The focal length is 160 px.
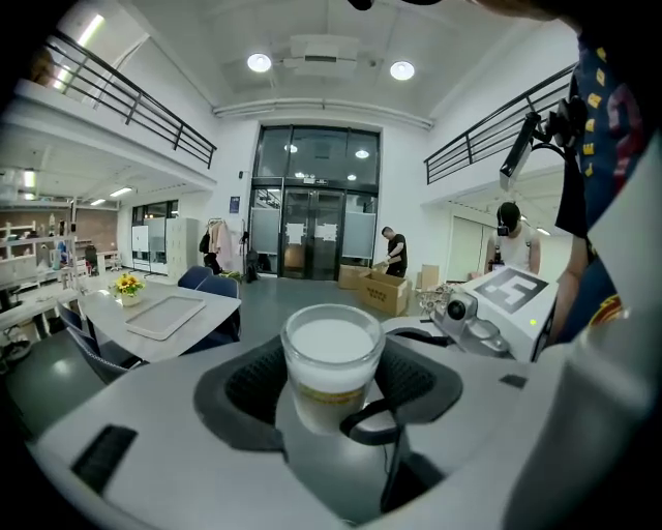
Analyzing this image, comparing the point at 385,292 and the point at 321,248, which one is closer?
the point at 385,292

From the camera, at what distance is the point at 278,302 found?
2724 millimetres

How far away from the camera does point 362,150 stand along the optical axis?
12.850 feet

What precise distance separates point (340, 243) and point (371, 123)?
11.680ft

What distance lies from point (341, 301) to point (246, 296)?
1876mm

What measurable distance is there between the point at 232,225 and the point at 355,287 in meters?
3.520

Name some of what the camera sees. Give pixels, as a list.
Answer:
- cup (331, 358)

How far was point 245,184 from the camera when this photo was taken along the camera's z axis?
3.567 m

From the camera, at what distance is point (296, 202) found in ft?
13.093

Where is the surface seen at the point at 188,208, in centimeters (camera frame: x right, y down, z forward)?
(-419.1, -156.2, 354.5)

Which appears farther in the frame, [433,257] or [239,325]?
[433,257]

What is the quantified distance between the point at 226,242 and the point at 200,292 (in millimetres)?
3162

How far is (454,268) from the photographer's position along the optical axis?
4151 millimetres

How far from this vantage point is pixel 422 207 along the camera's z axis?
3851mm

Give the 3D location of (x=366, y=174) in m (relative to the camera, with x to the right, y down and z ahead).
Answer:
(1.020, -2.461, 4.026)

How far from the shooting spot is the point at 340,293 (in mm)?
3461

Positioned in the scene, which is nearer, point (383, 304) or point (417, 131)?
point (383, 304)

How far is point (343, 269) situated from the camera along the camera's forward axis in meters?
3.847
